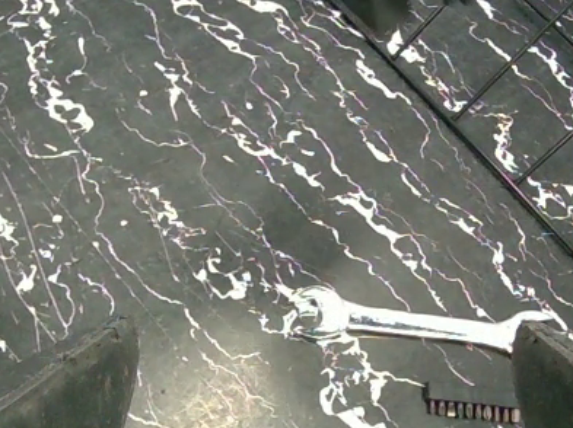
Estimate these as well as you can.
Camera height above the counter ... 457 millimetres
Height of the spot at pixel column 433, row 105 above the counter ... 0 millimetres
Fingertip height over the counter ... 316 millimetres
